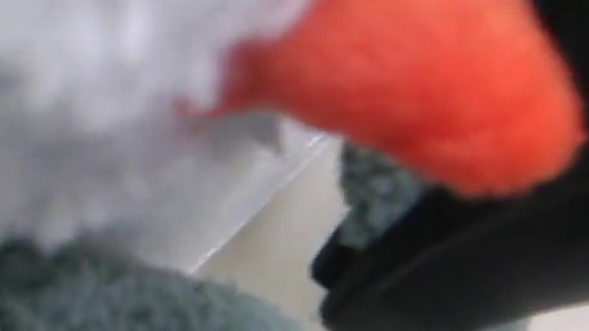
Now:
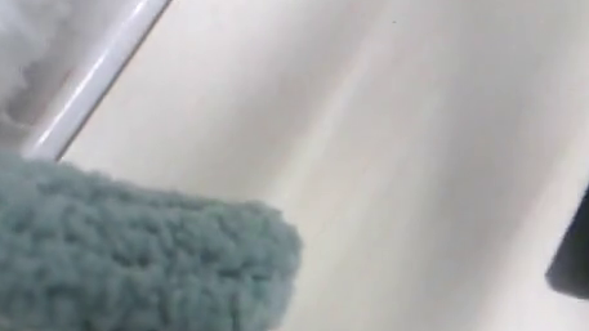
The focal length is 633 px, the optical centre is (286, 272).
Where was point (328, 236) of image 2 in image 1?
out of view
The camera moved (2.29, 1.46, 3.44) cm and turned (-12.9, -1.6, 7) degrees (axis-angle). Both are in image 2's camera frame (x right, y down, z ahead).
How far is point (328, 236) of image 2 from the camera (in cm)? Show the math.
Match in image 1: out of view, so can't triangulate
Depth by eye ≈ 20.0 cm
